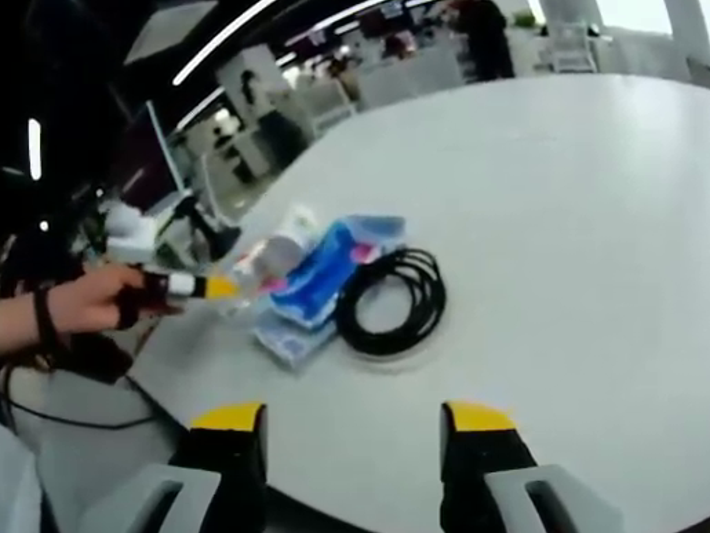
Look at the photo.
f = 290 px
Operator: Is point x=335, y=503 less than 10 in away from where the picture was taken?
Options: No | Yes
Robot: Yes
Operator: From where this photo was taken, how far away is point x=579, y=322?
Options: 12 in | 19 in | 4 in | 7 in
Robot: 7 in
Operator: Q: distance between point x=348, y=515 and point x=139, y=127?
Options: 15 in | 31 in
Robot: 31 in
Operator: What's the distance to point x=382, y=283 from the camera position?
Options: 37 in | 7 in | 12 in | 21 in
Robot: 12 in
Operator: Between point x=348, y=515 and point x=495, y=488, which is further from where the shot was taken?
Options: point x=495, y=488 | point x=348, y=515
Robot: point x=348, y=515
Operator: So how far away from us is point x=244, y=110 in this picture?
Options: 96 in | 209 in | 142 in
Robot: 142 in
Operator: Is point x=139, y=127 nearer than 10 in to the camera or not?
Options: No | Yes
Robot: No
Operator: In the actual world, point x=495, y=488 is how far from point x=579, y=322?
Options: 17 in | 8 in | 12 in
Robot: 8 in
